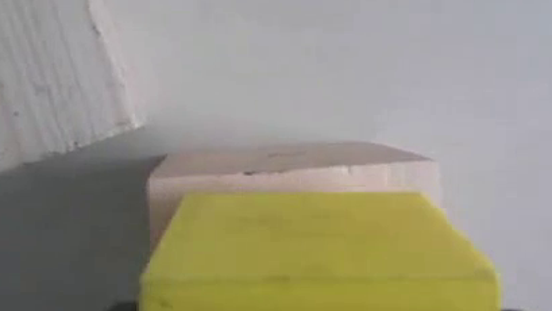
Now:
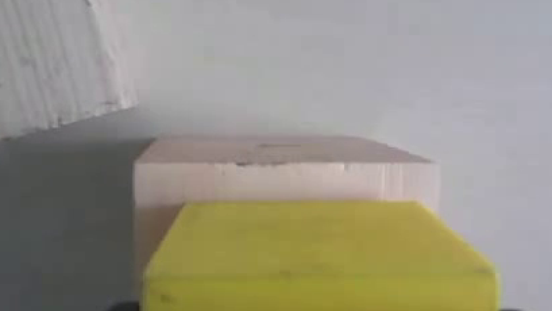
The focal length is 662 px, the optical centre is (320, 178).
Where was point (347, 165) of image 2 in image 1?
[350, 168]
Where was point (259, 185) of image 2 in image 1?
[266, 193]
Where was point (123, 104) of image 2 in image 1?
[135, 124]
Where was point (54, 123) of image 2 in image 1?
[71, 147]
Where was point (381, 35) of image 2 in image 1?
[379, 43]
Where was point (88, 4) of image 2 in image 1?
[96, 32]
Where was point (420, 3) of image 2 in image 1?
[415, 10]
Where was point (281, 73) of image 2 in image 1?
[284, 86]
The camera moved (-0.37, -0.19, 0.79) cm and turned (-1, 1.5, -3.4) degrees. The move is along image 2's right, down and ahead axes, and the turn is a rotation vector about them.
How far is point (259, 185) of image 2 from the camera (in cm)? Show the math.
Match in image 1: (266, 193)
Lens distortion: small
Without the rotation = (266, 193) rotated by (1, -1.5, 3.4) degrees = (248, 178)
Parallax in x = 248 − 259 = -11 px
Pixels from centre = 248 − 320 = -72 px
Depth = (focal length × move right − pixels from centre × move ahead) / parallax = (662 × (-0.37) − (-72) × 0.79) / (-11) = (-244.94 − (-56.88)) / (-11) = -188.06 / (-11) = 17.1 cm
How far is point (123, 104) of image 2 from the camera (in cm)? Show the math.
Match in image 1: (135, 124)
Lens distortion: small
Without the rotation = (135, 124) rotated by (1, -1.5, 3.4) degrees = (120, 100)
Parallax in y = 100 − 104 = -4 px, too small to triangulate
Depth by eye ≈ 19.3 cm
